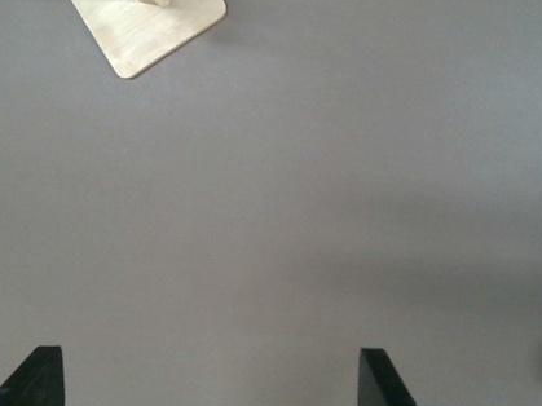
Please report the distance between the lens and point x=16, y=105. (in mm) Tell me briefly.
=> Around 634 mm.
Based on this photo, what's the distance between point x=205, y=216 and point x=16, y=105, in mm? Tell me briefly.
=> Best guess: 289 mm.
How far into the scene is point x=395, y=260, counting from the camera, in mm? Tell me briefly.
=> Estimated at 652 mm.
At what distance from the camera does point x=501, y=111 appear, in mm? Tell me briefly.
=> Looks like 618 mm.
